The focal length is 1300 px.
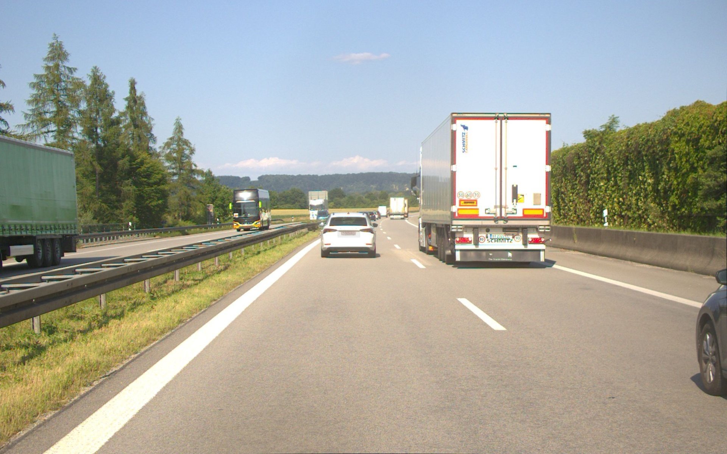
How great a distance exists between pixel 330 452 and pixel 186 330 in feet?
27.4

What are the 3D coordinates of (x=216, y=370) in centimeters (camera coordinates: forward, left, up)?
(1216, 135, -138)

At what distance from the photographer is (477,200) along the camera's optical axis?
32.8 metres

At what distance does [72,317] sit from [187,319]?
4.90 feet

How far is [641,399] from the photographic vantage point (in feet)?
34.4

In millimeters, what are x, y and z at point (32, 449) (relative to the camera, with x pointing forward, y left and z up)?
(8197, 2074, -1424)

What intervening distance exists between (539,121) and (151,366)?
21.6m

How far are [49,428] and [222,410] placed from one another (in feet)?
4.63

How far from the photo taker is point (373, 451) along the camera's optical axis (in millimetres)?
8097

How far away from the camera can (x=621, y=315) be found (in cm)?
1864

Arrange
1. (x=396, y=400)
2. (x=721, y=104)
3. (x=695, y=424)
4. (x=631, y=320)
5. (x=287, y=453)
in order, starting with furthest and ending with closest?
1. (x=721, y=104)
2. (x=631, y=320)
3. (x=396, y=400)
4. (x=695, y=424)
5. (x=287, y=453)

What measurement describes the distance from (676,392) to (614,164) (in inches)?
1626

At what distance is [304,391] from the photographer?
1078cm

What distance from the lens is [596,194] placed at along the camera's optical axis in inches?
2185

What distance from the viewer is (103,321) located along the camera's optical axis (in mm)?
16167

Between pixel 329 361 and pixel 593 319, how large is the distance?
5.99 meters

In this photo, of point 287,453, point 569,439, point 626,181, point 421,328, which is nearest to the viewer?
point 287,453

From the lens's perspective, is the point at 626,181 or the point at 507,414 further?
the point at 626,181

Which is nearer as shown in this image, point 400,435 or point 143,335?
point 400,435

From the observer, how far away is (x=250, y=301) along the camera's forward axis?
69.1 ft

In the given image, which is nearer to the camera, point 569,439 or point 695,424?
point 569,439

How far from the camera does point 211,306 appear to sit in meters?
19.9

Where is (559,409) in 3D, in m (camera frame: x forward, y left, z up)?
(9.94, -1.52, -1.42)
